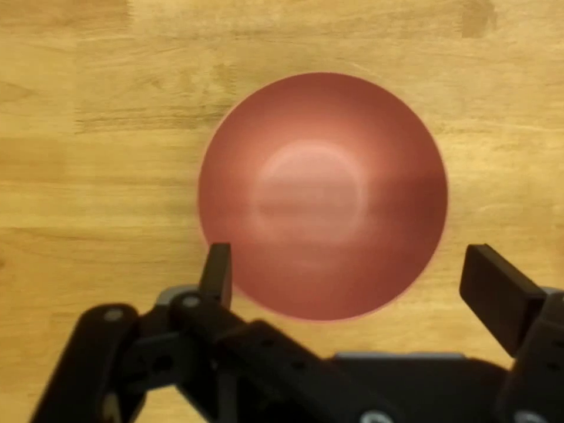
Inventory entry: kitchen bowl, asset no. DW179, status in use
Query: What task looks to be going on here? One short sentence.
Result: The gripper seems to be lining up with a bowl, possibly to pick it up.
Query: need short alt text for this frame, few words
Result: Reddish-pink bowl on a wooden surface
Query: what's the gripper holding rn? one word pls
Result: Nothing
Query: Tell me the distance from the viewpoint to the point at (514, 400). Give it in mm.
Result: The camera depth at the point at (514, 400) is 74 mm.
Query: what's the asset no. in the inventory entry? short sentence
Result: The asset number is DW179.
Query: Depth of the pink bowl at (320, 194) from the viewer? Give it in mm.
Result: The image puts the pink bowl at (320, 194) at a depth of 367 mm.
